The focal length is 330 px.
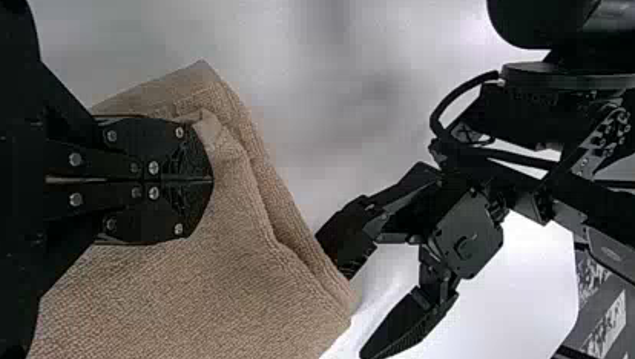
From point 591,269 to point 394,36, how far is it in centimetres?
357.3

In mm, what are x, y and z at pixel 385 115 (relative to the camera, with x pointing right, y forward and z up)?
(66, 320, 62)

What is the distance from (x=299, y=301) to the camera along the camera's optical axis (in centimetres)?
20.0

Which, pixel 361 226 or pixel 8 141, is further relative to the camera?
pixel 361 226

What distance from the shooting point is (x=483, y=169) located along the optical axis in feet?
0.748

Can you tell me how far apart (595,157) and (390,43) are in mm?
196

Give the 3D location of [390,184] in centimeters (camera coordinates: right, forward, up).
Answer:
(7.1, 32.6, -0.5)

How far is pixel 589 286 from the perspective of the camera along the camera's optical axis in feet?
9.369

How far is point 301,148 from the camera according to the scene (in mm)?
269

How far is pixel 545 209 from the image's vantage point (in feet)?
0.665

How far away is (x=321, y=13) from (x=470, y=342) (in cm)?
41.6

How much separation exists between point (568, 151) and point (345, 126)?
6.39 inches

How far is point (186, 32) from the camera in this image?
21.8 cm

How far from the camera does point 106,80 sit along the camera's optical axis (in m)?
0.195

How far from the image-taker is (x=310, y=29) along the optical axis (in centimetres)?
27.1

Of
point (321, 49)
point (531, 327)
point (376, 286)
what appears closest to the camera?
point (321, 49)

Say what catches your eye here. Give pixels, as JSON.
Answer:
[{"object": "towel", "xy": [201, 287]}]

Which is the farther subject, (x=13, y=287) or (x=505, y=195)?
(x=505, y=195)
